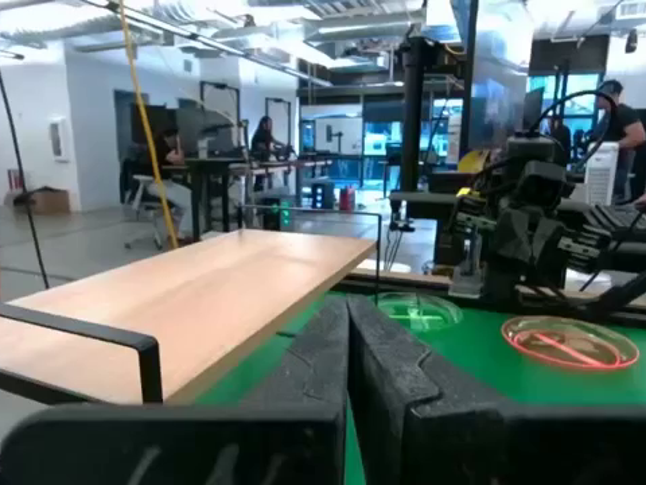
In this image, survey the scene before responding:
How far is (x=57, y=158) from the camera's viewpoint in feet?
17.715

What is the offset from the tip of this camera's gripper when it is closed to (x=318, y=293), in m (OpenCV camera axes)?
(-0.010, 0.023, 0.264)

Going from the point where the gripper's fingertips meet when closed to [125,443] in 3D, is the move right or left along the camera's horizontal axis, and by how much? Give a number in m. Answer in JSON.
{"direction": "left", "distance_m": 0.021}

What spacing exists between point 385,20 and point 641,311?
4.869 meters

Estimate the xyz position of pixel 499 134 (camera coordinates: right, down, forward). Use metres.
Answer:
(0.507, -0.311, 1.270)

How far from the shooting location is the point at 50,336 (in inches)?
10.11

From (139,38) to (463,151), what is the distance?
502.6cm

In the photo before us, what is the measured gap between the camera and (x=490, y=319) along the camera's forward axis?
660 mm

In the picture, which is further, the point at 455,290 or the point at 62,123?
the point at 62,123

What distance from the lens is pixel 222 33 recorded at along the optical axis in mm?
4933

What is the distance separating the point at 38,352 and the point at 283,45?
17.184 ft

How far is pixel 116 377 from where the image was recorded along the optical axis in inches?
8.38

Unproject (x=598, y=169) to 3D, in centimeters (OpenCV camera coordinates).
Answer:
(179.2, -47.8, 289.5)

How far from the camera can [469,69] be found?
997 mm

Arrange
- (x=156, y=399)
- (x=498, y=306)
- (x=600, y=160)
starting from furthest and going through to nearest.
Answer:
(x=600, y=160), (x=498, y=306), (x=156, y=399)

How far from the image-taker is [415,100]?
1.152 metres

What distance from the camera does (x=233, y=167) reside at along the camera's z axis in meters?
4.108

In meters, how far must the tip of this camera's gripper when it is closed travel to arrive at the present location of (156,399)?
0.122

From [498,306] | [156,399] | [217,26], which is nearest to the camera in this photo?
[156,399]

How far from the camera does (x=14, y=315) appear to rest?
0.200 meters

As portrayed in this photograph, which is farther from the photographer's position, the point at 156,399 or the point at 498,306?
the point at 498,306

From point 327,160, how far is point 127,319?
185.53 inches

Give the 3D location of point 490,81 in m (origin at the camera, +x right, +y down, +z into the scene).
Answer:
(0.426, -0.410, 1.125)

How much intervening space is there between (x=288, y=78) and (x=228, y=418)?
5528 millimetres

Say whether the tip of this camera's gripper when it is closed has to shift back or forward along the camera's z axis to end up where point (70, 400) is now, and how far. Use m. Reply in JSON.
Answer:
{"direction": "forward", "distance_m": 0.091}

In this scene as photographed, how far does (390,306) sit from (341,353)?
25.30 inches
